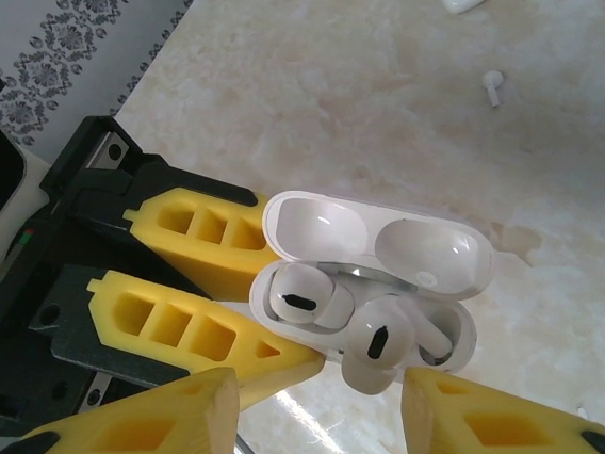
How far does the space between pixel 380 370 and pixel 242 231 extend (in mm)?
59

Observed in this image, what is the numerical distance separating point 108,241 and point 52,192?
0.92 inches

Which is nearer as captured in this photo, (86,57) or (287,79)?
(287,79)

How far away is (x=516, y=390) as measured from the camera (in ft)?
0.977

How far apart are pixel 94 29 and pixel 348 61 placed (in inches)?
14.64

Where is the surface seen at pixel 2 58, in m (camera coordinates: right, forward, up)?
(-0.368, 0.524, 0.207)

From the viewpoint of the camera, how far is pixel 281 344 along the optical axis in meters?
0.116

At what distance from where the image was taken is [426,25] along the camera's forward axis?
411 mm

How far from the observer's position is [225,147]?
1.589ft

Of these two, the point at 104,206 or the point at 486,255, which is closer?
the point at 486,255

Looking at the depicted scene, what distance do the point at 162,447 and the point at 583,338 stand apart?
320 mm

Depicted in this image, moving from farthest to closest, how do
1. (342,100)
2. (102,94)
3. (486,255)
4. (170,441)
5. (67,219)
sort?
(102,94)
(342,100)
(67,219)
(486,255)
(170,441)

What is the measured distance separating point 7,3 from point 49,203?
51.4cm

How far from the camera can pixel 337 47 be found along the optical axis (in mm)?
453

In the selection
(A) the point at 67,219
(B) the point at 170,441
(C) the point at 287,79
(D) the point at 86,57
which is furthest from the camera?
(D) the point at 86,57

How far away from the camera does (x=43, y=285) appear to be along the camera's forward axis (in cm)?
12.6

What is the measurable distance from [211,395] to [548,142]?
351mm

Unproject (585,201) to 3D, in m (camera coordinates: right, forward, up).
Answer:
(0.216, 0.310, 0.019)

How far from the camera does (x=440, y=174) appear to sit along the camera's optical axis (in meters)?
0.365

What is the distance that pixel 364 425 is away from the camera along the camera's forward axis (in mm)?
337

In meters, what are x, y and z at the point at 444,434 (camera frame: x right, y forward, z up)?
(0.022, 0.063, -0.032)

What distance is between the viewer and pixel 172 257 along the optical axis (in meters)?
0.132
